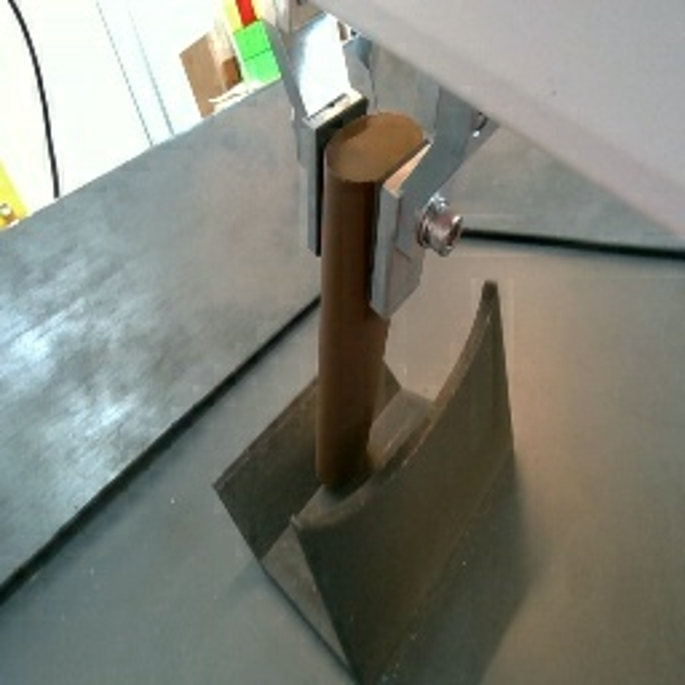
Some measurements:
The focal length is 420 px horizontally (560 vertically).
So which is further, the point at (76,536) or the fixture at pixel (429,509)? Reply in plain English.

Of the pair the point at (76,536) and the fixture at pixel (429,509), the one farther out is the point at (76,536).

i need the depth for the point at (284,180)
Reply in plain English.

The point at (284,180) has a depth from the camera of 44.8 centimeters.

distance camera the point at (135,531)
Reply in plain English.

Looking through the camera, the point at (135,531) is about 27.9 centimeters away.

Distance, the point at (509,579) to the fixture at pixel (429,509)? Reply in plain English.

The straight-line distance between the point at (509,579) and the fixture at pixel (429,509) is 4.2 centimeters.

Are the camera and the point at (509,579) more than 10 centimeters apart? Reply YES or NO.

YES

